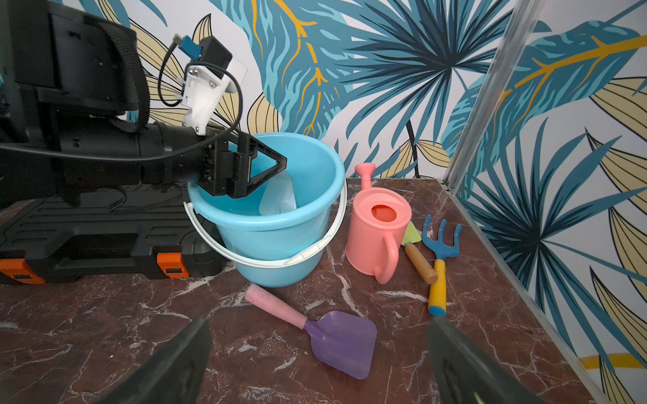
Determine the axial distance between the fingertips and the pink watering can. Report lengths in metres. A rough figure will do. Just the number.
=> 0.23
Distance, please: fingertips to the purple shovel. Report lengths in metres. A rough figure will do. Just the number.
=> 0.27
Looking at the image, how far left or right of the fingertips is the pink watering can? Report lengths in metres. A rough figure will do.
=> 0.10 to the right
